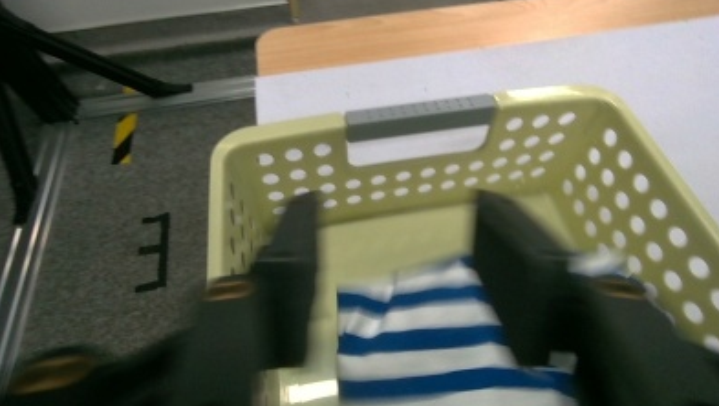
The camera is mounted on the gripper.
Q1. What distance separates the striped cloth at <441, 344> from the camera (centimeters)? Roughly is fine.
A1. Around 20 cm.

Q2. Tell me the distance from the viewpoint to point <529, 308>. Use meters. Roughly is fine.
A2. Close to 0.07 m.

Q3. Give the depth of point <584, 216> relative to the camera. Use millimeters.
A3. Somewhere near 239 mm.

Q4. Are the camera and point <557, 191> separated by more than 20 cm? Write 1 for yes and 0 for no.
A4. 1

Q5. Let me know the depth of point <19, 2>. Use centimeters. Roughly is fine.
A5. Its depth is about 110 cm.

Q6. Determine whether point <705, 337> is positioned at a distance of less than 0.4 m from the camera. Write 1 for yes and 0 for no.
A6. 1

